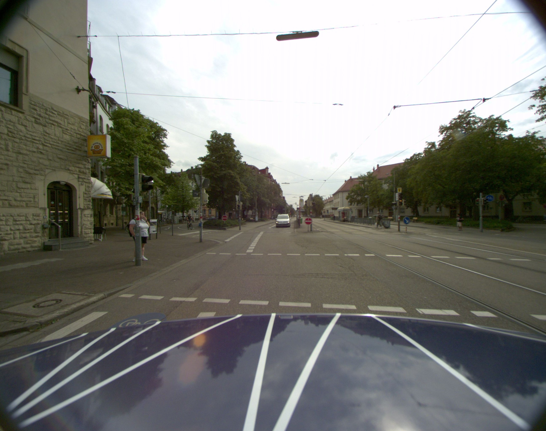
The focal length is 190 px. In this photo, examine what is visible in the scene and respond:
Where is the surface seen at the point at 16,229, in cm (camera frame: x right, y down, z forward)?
(-899, 41, 670)

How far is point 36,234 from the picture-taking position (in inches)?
283

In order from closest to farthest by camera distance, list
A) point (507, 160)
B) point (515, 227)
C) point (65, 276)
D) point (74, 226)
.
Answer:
point (65, 276), point (74, 226), point (507, 160), point (515, 227)

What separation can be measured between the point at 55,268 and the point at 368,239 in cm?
1452

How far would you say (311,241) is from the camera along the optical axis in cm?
1189

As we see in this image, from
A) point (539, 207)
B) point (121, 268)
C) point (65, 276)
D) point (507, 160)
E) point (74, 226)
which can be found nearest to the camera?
point (65, 276)

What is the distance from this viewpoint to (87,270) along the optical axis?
5.65 meters

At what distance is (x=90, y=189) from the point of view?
941 centimetres

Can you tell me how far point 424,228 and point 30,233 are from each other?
3210cm

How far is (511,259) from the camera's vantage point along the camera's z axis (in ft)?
21.9

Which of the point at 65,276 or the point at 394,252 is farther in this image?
the point at 394,252

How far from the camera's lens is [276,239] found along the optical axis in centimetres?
1358

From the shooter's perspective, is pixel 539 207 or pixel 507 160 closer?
pixel 507 160

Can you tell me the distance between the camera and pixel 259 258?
750 cm

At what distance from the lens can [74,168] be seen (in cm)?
844

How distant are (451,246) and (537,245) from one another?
5015 mm

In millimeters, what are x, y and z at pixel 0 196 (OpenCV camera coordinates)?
(-9050, -719, 6350)

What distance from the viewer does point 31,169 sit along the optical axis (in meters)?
7.03

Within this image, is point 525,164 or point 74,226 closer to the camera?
point 74,226

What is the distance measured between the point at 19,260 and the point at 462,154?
113 feet

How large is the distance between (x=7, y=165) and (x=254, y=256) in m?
9.00

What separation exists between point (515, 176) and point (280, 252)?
86.8 feet

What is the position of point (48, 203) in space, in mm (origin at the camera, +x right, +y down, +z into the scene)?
(-9191, -591, 7831)
